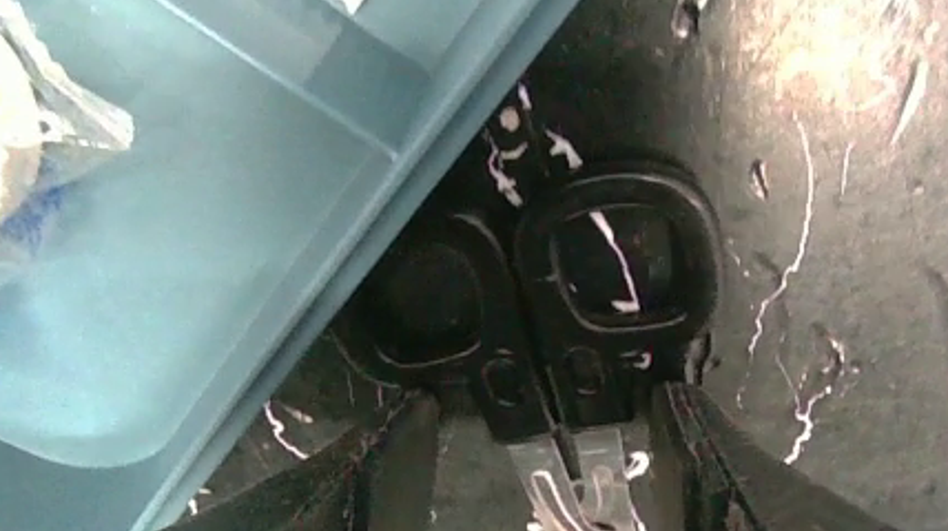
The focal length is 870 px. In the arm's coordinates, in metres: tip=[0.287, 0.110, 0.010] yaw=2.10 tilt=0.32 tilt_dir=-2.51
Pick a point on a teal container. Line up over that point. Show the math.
Teal container: pixel (300, 125)
Spot straight below the gripper: (541, 398)
Offset right in the picture ≈ -0.033 m
Offset up in the picture ≈ 0.048 m
Picture right, in the arm's axes = (cos(yaw), sin(yaw)) = (cos(2.10), sin(2.10)) = (-0.505, 0.863)
Picture up, in the arm's axes = (-sin(yaw), cos(yaw)) = (-0.863, -0.505)
Move = offset right * picture right + offset up * picture up = -0.033 * (-0.505, 0.863) + 0.048 * (-0.863, -0.505) = (-0.025, -0.053) m
New position = tip + move = (0.287, 0.110) + (-0.025, -0.053) = (0.262, 0.057) m
Distance to move = sqrt((-0.025)^2 + (-0.053)^2) = 0.059 m
Lined up to begin with (within 0.02 m)? 0.059 >= 0.02, so no
